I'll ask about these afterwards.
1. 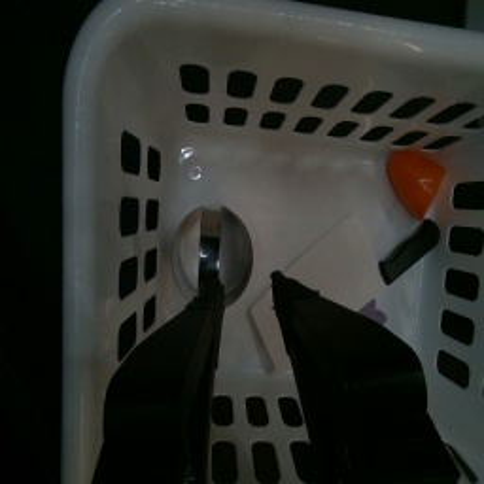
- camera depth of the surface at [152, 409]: 2.7 inches
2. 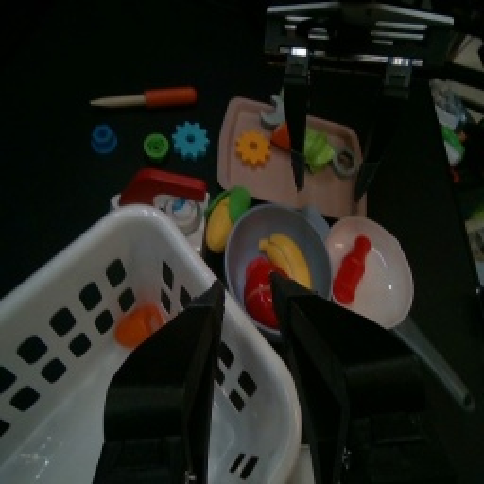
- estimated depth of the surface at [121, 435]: 2.7 inches
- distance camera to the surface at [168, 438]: 2.7 inches
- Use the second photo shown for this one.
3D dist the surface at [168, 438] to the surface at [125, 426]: 0.4 inches
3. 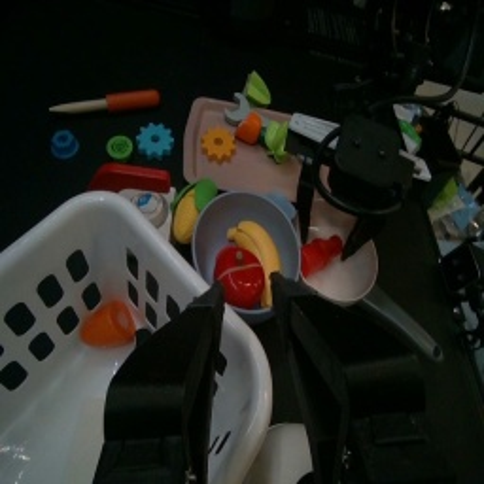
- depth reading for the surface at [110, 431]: 2.7 inches
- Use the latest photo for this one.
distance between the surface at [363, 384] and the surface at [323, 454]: 1.5 inches
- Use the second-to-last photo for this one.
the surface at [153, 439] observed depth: 2.7 inches
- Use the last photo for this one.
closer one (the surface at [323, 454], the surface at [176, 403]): The surface at [176, 403]
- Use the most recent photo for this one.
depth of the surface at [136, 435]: 2.7 inches
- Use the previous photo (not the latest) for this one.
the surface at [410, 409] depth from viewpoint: 2.8 inches
